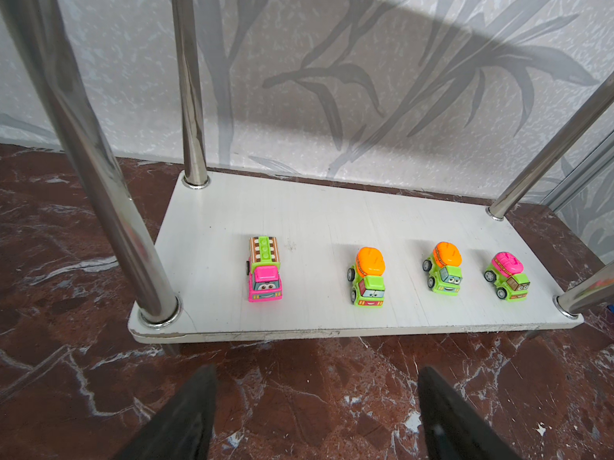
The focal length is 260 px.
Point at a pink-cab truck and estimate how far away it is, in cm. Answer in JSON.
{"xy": [263, 265], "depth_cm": 22.7}
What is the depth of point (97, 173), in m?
0.109
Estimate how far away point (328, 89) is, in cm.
42.5
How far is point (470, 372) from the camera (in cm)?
31.8
